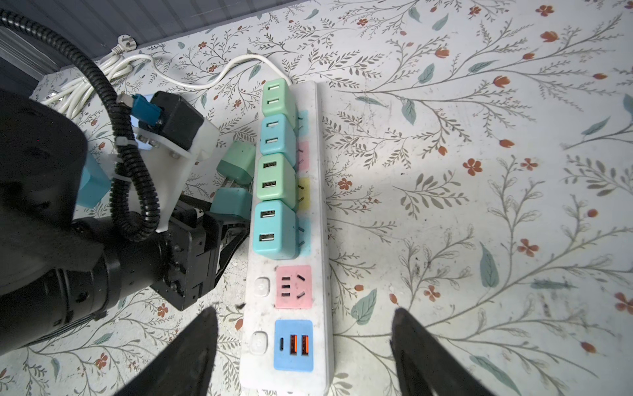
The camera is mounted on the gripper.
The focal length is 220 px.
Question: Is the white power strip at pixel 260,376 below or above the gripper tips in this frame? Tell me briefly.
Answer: The white power strip at pixel 260,376 appears below the gripper tips in the frame.

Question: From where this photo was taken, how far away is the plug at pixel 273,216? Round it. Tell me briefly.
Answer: Its depth is about 18 cm.

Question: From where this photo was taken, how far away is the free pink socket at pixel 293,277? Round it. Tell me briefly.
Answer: Its depth is about 20 cm.

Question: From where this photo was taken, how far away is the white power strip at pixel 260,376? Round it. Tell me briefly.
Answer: Its depth is about 18 cm.

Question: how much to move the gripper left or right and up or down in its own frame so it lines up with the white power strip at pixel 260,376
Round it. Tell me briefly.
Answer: Move 3 cm to the left and 12 cm down.

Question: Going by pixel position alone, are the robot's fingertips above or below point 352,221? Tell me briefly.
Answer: In the photo, the robot's fingertips are below point 352,221.

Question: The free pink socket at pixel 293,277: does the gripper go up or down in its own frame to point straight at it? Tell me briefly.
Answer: Shift down.

